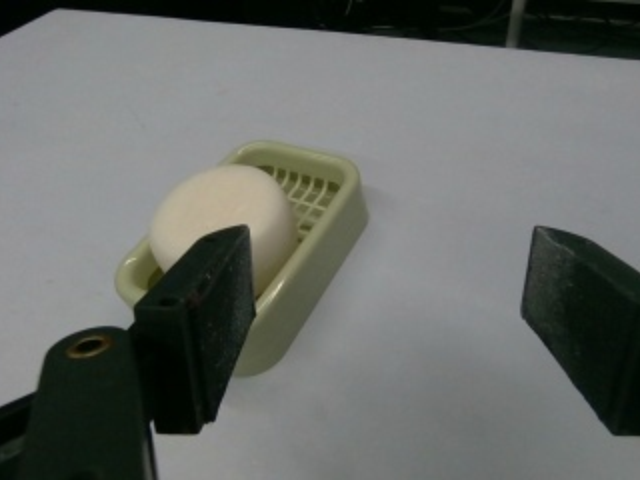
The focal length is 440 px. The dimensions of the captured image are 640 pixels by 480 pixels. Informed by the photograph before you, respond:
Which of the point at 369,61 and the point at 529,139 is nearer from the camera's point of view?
the point at 529,139

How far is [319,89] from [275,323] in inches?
9.06

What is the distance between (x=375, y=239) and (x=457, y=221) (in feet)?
0.15

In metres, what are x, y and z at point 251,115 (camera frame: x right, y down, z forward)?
(-0.053, -0.098, 0.345)

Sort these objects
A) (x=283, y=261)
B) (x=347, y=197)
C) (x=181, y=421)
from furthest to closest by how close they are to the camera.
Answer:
(x=347, y=197), (x=283, y=261), (x=181, y=421)

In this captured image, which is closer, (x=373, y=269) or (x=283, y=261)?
(x=283, y=261)

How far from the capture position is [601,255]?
8.0 centimetres

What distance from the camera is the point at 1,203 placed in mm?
325

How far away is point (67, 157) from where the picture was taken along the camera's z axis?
1.148 feet

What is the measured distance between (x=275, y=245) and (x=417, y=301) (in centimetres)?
7.4

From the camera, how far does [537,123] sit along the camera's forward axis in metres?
0.28

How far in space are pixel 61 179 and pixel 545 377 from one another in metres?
0.34

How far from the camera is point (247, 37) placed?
1.454ft

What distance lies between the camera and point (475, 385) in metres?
0.18

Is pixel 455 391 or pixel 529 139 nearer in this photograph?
pixel 455 391

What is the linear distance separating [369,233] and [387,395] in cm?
9.2

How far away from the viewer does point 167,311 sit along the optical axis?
0.07 metres

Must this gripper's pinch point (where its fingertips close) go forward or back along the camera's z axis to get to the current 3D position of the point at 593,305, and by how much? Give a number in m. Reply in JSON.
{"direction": "back", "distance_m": 0.036}

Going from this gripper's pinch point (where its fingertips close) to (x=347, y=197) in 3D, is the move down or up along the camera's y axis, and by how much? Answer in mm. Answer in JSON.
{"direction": "up", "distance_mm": 28}

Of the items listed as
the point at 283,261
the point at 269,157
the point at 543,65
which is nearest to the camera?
the point at 283,261

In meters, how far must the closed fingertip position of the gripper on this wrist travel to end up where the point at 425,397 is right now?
0.09

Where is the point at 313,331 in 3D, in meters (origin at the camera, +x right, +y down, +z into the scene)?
(-0.003, 0.043, 0.209)

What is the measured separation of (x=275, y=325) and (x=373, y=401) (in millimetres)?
53

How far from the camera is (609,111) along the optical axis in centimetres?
27.7

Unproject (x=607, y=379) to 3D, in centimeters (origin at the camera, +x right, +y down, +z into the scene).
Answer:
(5.0, 2.4, 7.1)

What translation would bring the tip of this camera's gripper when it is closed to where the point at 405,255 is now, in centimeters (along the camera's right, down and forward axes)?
(2.8, 0.2, 11.7)

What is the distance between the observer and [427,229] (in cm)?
23.7
